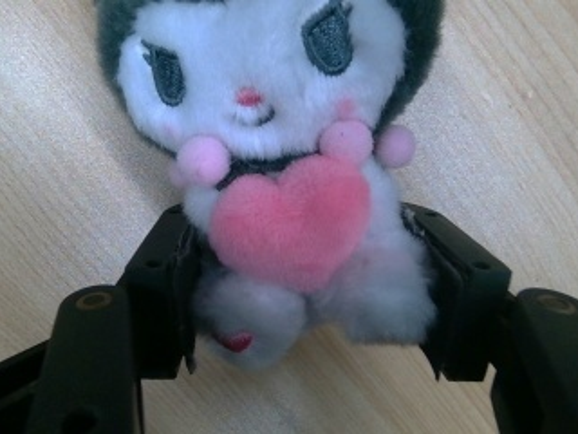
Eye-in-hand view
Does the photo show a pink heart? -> Yep
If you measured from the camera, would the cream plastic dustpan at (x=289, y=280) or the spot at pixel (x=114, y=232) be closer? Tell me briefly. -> There isn't a cream plastic dustpan in this view.
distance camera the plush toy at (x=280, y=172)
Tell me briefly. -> The depth is 77 millimeters.
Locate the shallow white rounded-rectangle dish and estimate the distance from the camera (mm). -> I can't spot any shallow white rounded-rectangle dish.
